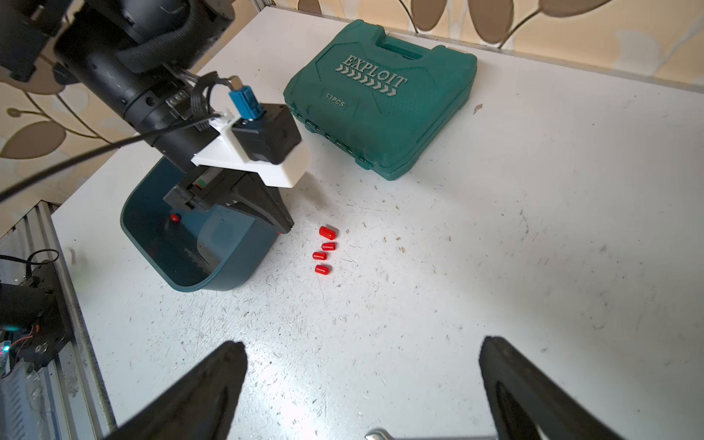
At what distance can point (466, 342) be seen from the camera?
0.807 feet

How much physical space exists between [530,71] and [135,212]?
2.062ft

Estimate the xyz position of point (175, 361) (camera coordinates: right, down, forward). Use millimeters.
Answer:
(-238, 178, 322)

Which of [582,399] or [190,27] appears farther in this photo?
[582,399]

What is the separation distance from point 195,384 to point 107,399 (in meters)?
0.427

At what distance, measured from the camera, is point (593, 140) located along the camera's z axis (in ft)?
0.954

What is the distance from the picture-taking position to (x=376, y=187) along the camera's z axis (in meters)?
0.345

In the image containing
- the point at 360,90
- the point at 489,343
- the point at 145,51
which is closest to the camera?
the point at 489,343

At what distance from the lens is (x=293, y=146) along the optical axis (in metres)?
0.190

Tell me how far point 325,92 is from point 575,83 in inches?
13.40

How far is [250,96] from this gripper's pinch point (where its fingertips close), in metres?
0.163

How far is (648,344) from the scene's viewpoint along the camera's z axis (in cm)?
21.1

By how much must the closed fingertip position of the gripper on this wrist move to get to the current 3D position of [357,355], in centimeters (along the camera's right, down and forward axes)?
(0.0, 9.1, 17.2)

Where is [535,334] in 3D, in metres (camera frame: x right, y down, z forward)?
(0.169, 0.105, 0.234)

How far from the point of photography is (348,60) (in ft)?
1.246

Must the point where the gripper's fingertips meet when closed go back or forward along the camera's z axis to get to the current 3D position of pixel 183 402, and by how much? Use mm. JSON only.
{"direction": "back", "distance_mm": 31}

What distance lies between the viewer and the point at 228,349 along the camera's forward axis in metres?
0.087

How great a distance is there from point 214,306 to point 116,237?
0.281 meters

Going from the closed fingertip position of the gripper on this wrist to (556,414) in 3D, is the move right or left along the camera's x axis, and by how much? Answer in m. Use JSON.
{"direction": "right", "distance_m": 0.046}

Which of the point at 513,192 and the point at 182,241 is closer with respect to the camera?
the point at 513,192

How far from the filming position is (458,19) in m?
0.413

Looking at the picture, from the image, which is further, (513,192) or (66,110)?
(66,110)

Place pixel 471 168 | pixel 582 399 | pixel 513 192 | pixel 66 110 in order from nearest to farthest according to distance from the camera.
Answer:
pixel 582 399
pixel 513 192
pixel 471 168
pixel 66 110

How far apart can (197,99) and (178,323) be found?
0.305 metres

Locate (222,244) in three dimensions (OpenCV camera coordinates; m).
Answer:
(-0.206, 0.041, 0.376)

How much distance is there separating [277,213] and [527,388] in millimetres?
245

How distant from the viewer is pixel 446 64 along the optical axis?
328 mm
